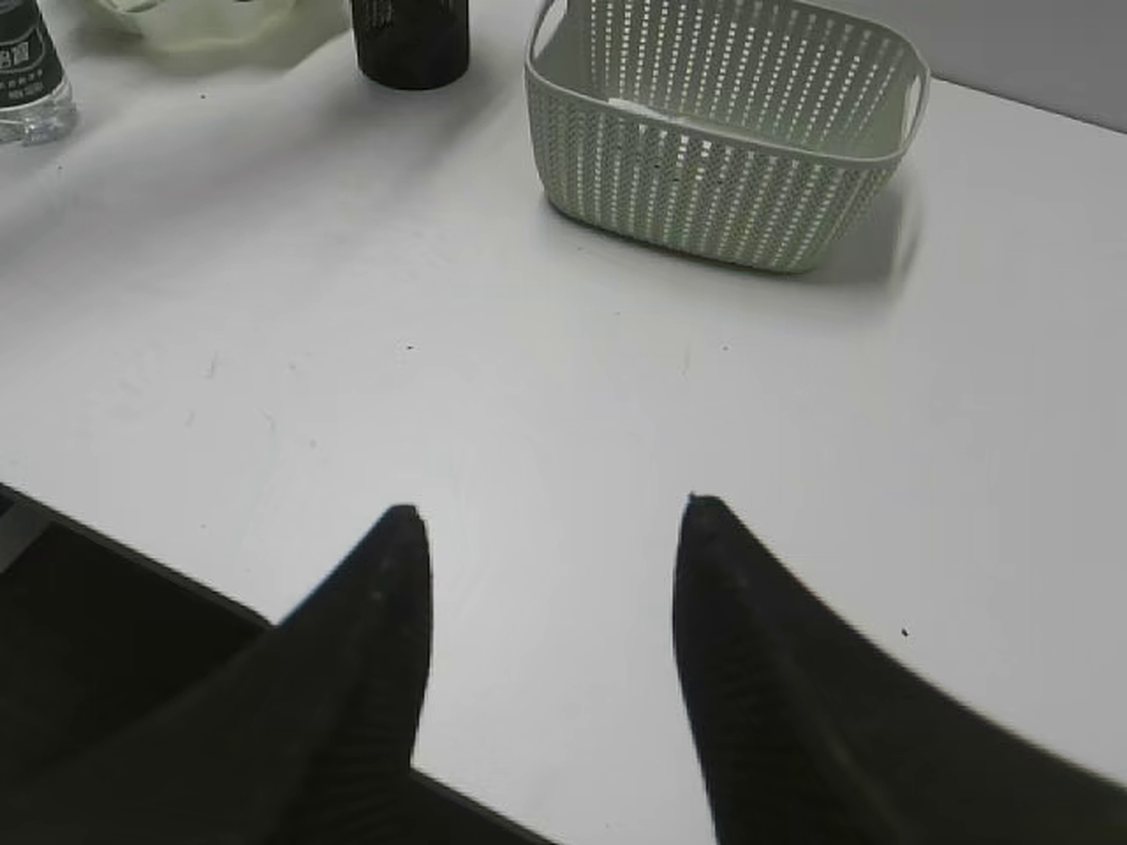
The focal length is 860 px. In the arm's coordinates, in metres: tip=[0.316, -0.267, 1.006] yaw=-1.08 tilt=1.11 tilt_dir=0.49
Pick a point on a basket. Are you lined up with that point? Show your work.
Basket: at (740, 161)
Where the gripper would land if lowered straight down: below the image
Gap right in the image ≈ 0.097 m
Gap up in the image ≈ 0.298 m
Image right, in the arm's axes = (cos(yaw), sin(yaw)) = (cos(-1.08), sin(-1.08)) = (0.471, -0.882)
Image up, in the arm's axes = (-sin(yaw), cos(yaw)) = (0.882, 0.471)
Move = gap right × image right + gap up × image up = 0.097 × (0.471, -0.882) + 0.298 × (0.882, 0.471) = (0.309, 0.055) m
New position = tip + move = (0.316, -0.267) + (0.309, 0.055) = (0.625, -0.212) m
Length of the move = √(0.309² + 0.055²) = 0.314 m
Lined up (within 0.02 m)? 0.314 ≥ 0.02, so no
